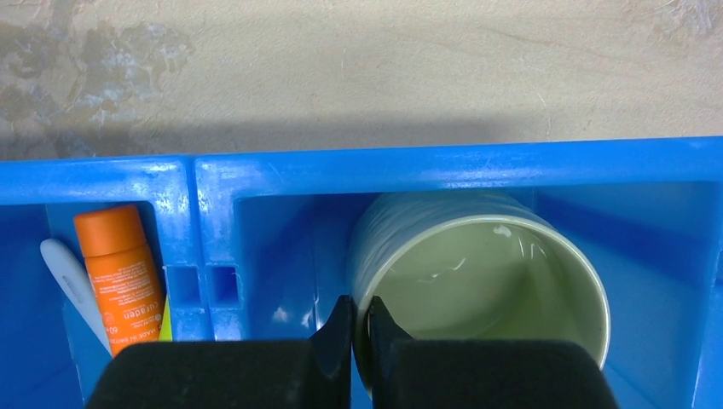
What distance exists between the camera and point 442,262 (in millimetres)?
183

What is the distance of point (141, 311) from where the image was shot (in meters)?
0.194

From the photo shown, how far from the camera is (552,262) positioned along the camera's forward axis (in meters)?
0.161

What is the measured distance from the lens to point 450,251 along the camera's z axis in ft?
0.597

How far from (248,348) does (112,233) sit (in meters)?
0.192

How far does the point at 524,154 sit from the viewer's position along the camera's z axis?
97 mm

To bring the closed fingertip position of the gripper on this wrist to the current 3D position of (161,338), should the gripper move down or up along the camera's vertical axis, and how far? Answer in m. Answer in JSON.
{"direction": "down", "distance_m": 0.034}

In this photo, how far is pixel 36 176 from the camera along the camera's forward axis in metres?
0.097

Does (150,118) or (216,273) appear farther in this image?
(150,118)

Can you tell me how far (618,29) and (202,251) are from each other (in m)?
0.229

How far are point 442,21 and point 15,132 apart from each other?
0.244 m

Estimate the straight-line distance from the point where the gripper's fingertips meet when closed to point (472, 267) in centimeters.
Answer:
6.5

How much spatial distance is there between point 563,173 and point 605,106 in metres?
0.139

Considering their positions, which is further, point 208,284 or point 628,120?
point 628,120

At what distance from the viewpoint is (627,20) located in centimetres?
19.4

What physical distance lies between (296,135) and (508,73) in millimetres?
120

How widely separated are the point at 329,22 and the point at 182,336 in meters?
0.165

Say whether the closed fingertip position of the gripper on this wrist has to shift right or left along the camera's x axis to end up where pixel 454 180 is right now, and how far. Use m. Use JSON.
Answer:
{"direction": "right", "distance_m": 0.025}

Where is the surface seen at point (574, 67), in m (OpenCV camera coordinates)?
(0.112, -0.077, 0.198)

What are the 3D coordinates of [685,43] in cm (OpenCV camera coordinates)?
(17.0, -8.9, 19.6)

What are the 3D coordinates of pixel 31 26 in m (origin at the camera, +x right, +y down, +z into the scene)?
(-0.179, -0.097, 0.195)

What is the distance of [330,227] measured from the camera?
0.209m

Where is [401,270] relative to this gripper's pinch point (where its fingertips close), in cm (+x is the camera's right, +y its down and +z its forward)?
(1.9, -0.5, 4.0)

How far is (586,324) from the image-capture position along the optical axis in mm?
140

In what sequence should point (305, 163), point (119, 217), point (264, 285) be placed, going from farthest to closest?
point (119, 217) → point (264, 285) → point (305, 163)

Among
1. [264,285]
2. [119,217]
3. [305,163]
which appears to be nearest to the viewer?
[305,163]
